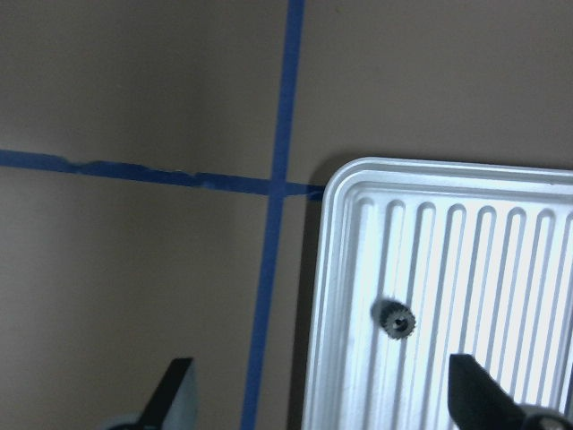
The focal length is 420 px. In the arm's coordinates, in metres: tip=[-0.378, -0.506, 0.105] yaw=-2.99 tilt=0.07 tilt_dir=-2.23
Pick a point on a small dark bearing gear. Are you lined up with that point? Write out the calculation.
Small dark bearing gear: at (394, 320)
Spot straight below the gripper: (298, 293)
Gap right in the image: about 0.059 m
Gap up in the image: about -0.016 m
Image right, in the arm's axes = (cos(yaw), sin(yaw)) = (cos(-2.99), sin(-2.99)) = (-0.989, -0.151)
Image up, in the arm's axes = (-sin(yaw), cos(yaw)) = (0.151, -0.989)
Move = gap right * image right + gap up * image up = 0.059 * (-0.989, -0.151) + (-0.016) * (0.151, -0.989) = (-0.061, 0.007) m
New position = tip + move = (-0.378, -0.506) + (-0.061, 0.007) = (-0.439, -0.499) m
Distance to move = sqrt((-0.061)^2 + 0.007^2) = 0.061 m
Lined up (within 0.02 m)? 0.061 >= 0.02, so no
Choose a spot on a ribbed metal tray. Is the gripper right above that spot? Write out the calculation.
Ribbed metal tray: at (501, 268)
Spot straight below the gripper: (298, 293)
Gap right in the image: about 0.134 m
Gap up in the image: about 0.013 m
Image right, in the arm's axes = (cos(yaw), sin(yaw)) = (cos(-2.99), sin(-2.99)) = (-0.989, -0.151)
Image up, in the arm's axes = (-sin(yaw), cos(yaw)) = (0.151, -0.989)
Move = gap right * image right + gap up * image up = 0.134 * (-0.989, -0.151) + 0.013 * (0.151, -0.989) = (-0.131, -0.033) m
New position = tip + move = (-0.378, -0.506) + (-0.131, -0.033) = (-0.509, -0.539) m
Distance to move = sqrt((-0.131)^2 + (-0.033)^2) = 0.135 m
Lined up (within 0.02 m)? 0.135 >= 0.02, so no
